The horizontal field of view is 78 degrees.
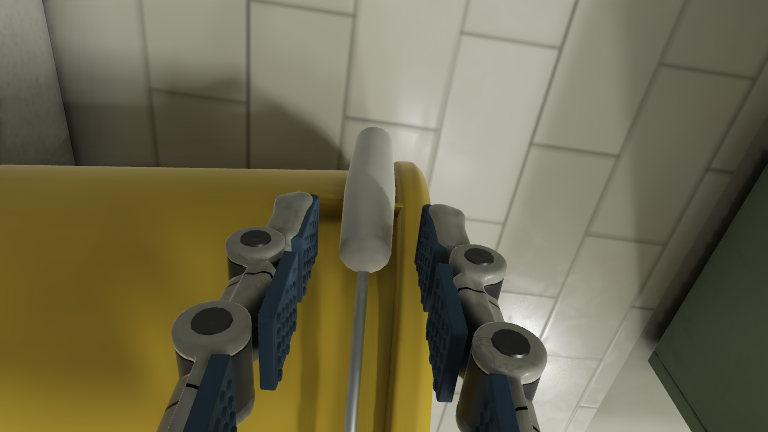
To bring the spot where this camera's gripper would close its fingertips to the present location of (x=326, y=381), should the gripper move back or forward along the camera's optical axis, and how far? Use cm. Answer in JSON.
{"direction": "forward", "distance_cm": 2.0}

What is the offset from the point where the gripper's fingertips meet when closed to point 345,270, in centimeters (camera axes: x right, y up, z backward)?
(-1.0, -0.8, -4.1)

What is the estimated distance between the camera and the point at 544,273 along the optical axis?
1.459 ft

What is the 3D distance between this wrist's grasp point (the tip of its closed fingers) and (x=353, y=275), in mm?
41

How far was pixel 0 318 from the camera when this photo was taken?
0.554 feet

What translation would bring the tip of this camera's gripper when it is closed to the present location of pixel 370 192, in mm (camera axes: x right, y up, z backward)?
(0, 22, -37)

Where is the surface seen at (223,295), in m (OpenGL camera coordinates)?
(-0.038, -0.019, -0.112)

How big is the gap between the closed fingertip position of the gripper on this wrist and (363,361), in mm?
44

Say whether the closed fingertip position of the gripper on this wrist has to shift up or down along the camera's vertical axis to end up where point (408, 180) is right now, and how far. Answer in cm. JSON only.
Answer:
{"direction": "up", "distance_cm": 2.9}

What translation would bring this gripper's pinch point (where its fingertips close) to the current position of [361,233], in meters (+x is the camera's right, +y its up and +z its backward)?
(-0.002, 0.007, -0.019)

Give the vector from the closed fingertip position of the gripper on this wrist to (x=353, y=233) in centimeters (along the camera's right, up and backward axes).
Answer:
(-0.5, 0.7, -2.0)

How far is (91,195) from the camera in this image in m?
0.210

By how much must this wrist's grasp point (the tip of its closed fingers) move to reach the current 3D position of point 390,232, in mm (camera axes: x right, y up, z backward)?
(7, 7, -28)

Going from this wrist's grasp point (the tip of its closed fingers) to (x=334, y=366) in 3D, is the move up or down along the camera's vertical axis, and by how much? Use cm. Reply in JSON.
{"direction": "down", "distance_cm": 3.9}

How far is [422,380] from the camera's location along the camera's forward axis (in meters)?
0.154

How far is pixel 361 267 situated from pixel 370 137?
75mm

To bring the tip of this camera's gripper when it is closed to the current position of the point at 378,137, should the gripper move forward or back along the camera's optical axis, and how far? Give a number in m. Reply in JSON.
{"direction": "forward", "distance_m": 0.075}

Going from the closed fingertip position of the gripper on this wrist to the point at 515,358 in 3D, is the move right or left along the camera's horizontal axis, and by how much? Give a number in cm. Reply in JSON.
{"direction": "right", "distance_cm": 3.1}
